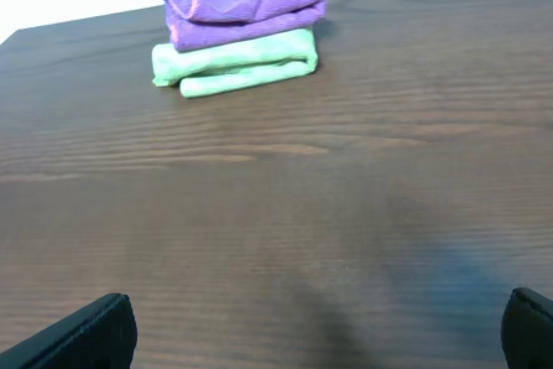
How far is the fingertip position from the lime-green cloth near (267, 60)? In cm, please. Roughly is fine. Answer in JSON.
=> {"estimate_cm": 32}
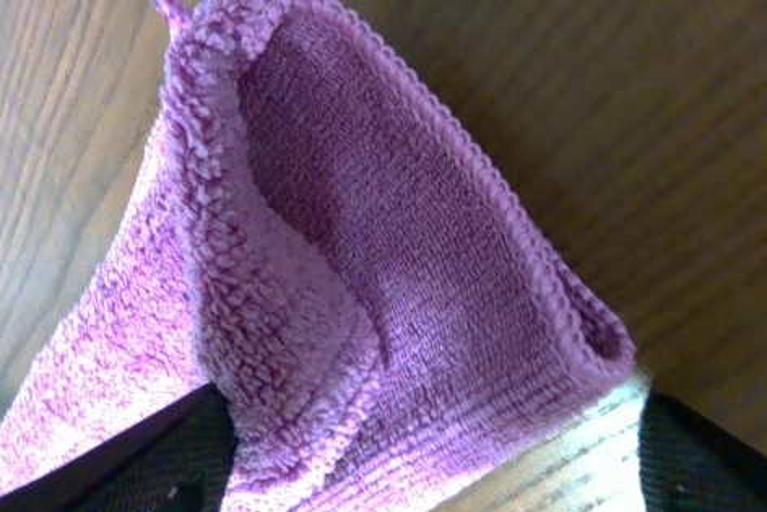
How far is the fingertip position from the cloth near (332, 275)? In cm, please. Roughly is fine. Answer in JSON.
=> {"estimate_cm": 3}
